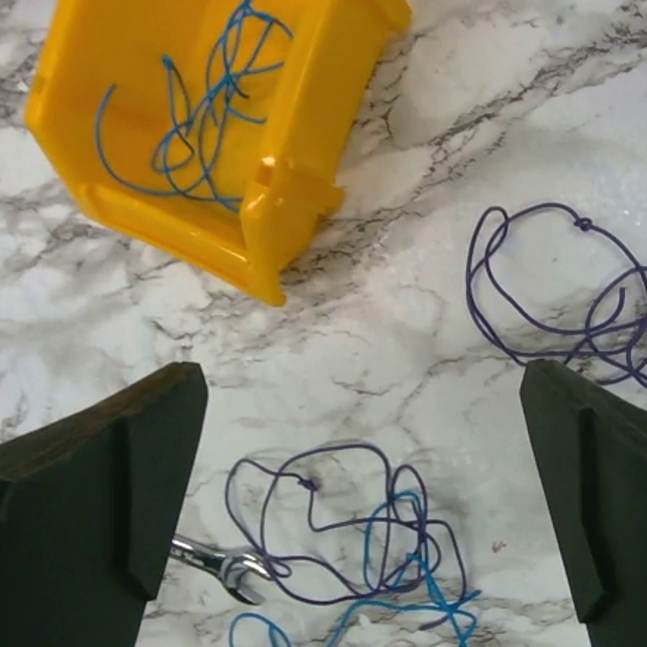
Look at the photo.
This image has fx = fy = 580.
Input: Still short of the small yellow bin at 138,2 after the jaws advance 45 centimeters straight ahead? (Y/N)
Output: N
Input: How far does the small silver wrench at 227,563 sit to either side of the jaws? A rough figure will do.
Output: 8 centimeters to the left
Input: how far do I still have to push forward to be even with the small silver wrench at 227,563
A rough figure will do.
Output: about 1 centimeter
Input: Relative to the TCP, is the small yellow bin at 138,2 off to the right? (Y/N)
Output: N
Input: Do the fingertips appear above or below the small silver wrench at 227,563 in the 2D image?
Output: above
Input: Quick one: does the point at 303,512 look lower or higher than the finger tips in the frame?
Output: lower
